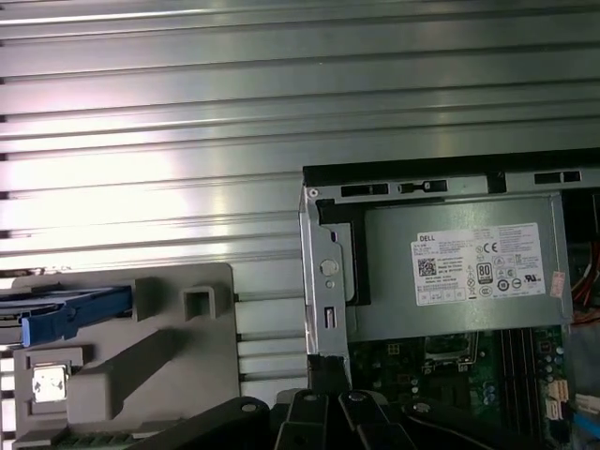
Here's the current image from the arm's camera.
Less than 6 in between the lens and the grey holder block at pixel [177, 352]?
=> nope
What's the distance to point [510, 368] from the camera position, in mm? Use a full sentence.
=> Relative to the camera, point [510, 368] sits at a depth of 350 mm.
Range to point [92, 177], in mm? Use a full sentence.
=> The camera sees point [92, 177] at a depth of 377 mm.
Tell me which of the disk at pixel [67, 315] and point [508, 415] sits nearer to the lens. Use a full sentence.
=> Checking the disk at pixel [67, 315] against point [508, 415], the one with less depth is the disk at pixel [67, 315].
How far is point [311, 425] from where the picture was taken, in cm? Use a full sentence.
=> The distance from the camera to point [311, 425] is 9.4 cm.
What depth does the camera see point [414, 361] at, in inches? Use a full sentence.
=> Point [414, 361] appears at a camera distance of 13.8 in.
